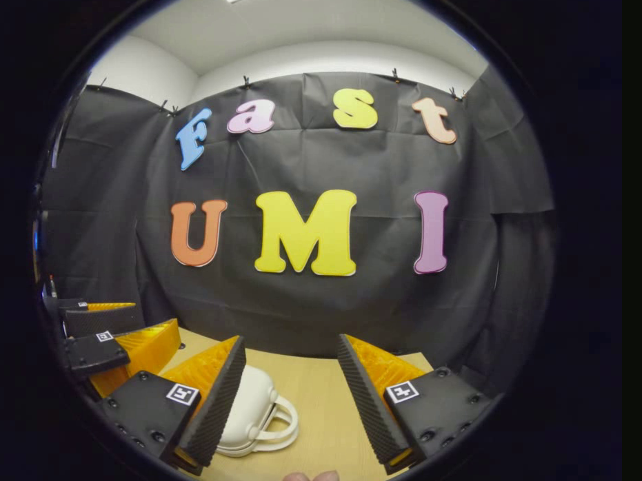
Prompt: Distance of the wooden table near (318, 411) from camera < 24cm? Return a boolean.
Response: False

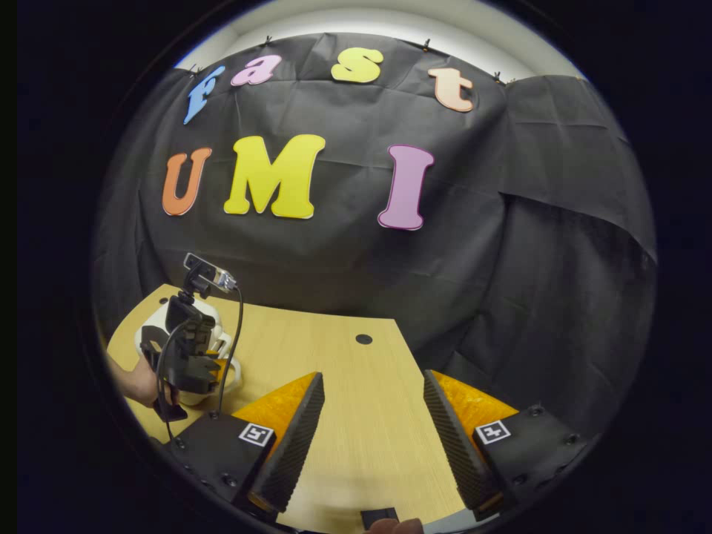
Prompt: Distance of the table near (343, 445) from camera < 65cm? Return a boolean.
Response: True

